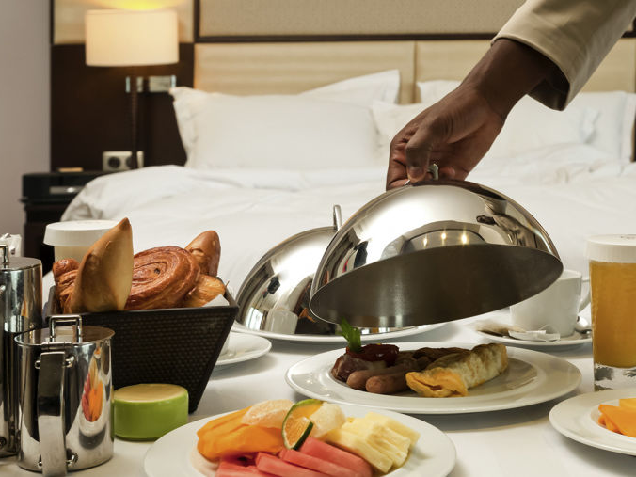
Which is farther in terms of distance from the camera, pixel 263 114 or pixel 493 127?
pixel 263 114

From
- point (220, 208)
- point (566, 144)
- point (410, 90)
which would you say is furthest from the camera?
point (410, 90)

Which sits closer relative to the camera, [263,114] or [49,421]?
[49,421]

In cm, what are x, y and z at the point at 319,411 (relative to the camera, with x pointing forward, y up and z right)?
(67, -14, 0)

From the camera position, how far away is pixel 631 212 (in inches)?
93.1

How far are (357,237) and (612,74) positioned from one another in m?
3.82

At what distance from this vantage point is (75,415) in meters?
0.67

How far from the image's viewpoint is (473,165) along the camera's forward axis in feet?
3.79

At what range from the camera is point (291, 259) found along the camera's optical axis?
1.16 m

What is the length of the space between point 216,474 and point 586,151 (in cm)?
309

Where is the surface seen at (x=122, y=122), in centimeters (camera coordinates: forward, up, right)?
(438, 60, -102)

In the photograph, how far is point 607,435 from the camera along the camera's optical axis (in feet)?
2.39

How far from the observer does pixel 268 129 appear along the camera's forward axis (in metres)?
3.69

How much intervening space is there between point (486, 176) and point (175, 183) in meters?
1.12

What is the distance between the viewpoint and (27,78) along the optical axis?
14.5 feet

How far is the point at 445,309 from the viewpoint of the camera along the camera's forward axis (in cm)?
93

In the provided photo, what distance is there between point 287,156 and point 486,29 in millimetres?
1416

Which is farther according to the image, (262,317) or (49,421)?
(262,317)

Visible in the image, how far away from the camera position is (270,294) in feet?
3.82

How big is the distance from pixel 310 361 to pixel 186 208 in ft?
5.35

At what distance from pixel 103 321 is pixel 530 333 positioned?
62 cm

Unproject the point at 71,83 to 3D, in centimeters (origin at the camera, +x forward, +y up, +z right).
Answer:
(437, 81, -128)

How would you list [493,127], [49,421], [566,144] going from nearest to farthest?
[49,421] < [493,127] < [566,144]
